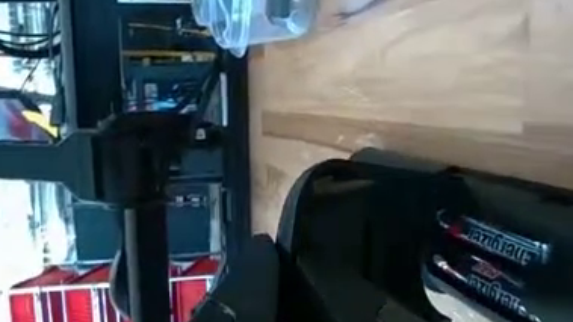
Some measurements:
Give the 3D distance separating the batteries at (496, 263) and the spot at pixel (554, 121).
[A] 58 mm
[B] 39 mm
[C] 86 mm
[B] 39 mm
Give the 3D distance separating the spot at pixel (224, 70) and the spot at pixel (239, 235).
[A] 78 mm
[B] 164 mm
[B] 164 mm
Give the 3D distance separating the spot at pixel (513, 186) and the spot at pixel (312, 204).
[A] 91 mm
[B] 55 mm
[C] 151 mm
[B] 55 mm
Give the 3D distance separating the spot at pixel (300, 82) and the spot at pixel (449, 280).
[A] 875 mm
[B] 202 mm
[C] 421 mm
[D] 97 mm
[B] 202 mm
Which is closer to the camera if you compare the spot at pixel (449, 280) and the spot at pixel (300, 82)?
[A] the spot at pixel (300, 82)
[B] the spot at pixel (449, 280)
[B] the spot at pixel (449, 280)
